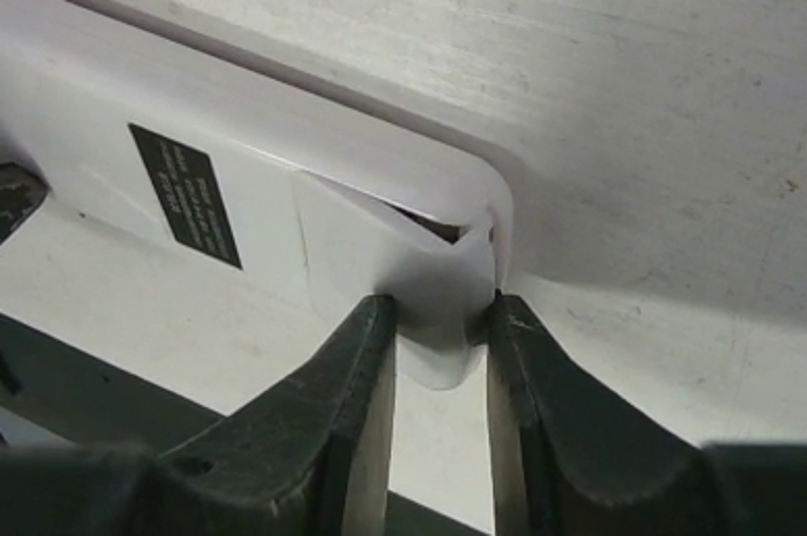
Which way, and how far, should the hand shift sideways to be centered on the small dark label located at (179, 171)? Use a full sentence. With respect to the gripper tips, the lateral displacement of the small dark label located at (179, 171) is 47 mm left.
